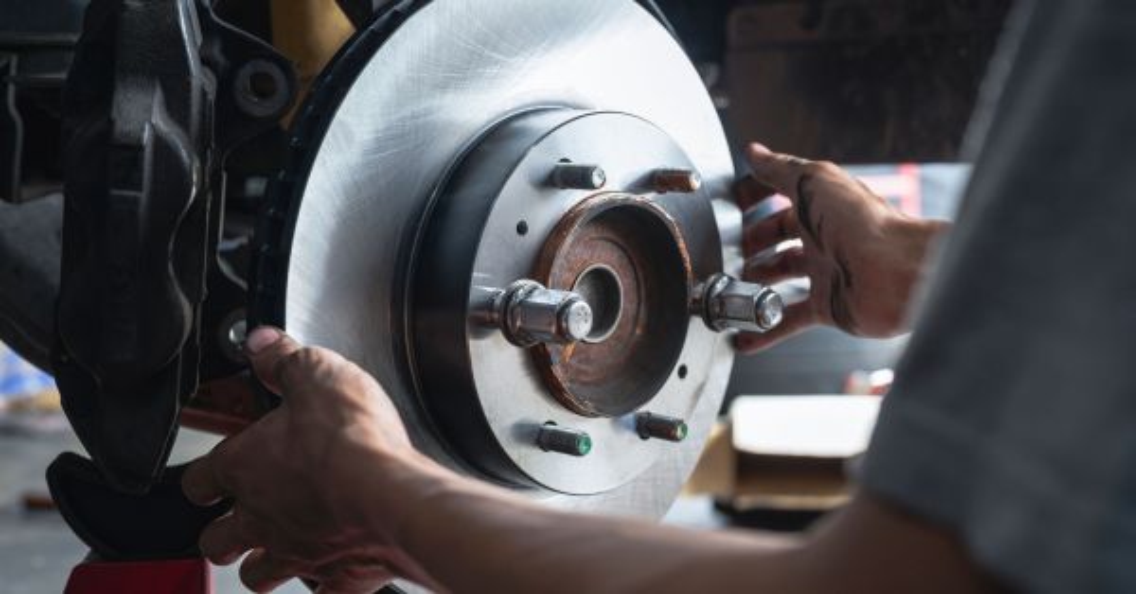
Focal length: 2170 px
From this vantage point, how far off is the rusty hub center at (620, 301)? 103.4 cm.
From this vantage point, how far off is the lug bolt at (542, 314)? 95.3 cm.
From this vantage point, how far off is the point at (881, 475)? 65.5 cm.
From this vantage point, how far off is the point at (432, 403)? 98.9 cm.
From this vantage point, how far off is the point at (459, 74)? 99.5 cm.
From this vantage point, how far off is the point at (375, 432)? 86.0 cm.
